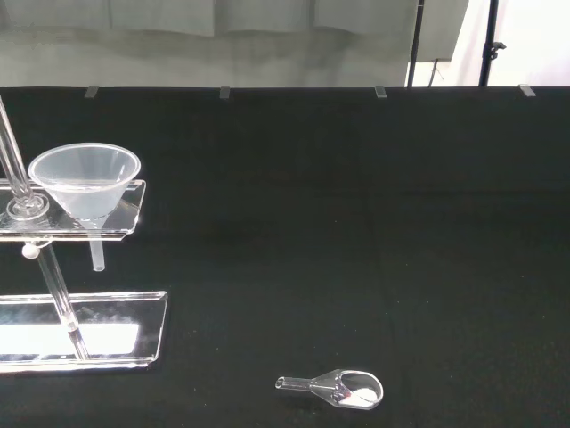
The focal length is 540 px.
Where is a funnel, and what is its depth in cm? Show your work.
Pixel: (86, 181)
Opposite edges: (56, 148), (119, 199)
Apparent span = sqrt((119 - 56)^2 + (199 - 148)^2) = 81 px
Actual span ≈ 7.5 cm
Distance = focal length * actual span / apparent span = 540 * 7.5 / 81 = 50.0 cm
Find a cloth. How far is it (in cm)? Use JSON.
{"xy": [374, 250], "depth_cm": 71.3}
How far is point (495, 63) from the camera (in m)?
1.34
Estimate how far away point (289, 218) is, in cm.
75.8
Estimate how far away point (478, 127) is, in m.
0.96
